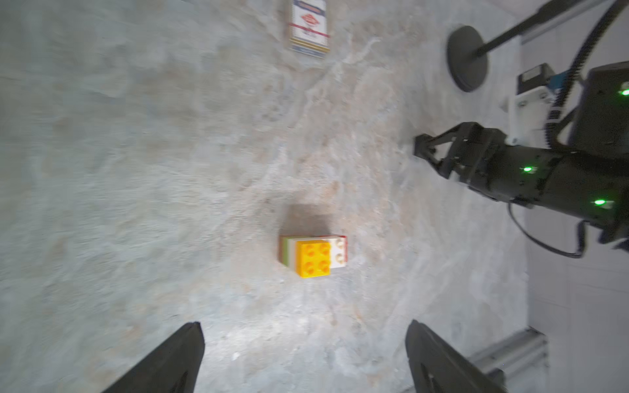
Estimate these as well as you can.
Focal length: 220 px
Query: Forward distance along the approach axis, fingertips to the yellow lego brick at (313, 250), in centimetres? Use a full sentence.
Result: For the fingertips to be even with the yellow lego brick at (313, 250), the arm must advance 12.6 centimetres.
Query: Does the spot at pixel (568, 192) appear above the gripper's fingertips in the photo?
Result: Yes.
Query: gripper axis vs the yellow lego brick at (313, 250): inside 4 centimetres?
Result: No.
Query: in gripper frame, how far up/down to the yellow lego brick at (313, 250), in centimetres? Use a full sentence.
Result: The gripper's vertical error to the yellow lego brick at (313, 250), expressed in its own frame, is 5.7 centimetres down.
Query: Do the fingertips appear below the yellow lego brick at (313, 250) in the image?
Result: Yes.
